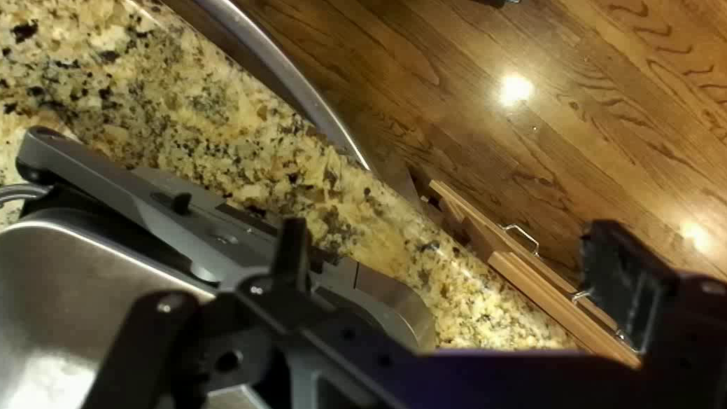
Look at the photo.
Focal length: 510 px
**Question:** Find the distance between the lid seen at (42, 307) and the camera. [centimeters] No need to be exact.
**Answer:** 24 cm

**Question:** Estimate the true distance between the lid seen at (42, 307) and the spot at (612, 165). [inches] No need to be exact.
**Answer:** 51 in

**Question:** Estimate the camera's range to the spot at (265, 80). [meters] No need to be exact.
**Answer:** 0.43 m

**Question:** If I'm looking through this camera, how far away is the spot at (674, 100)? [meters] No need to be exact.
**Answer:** 1.23 m

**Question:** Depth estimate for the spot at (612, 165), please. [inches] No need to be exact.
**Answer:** 50 in

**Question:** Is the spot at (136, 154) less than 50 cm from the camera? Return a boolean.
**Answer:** true

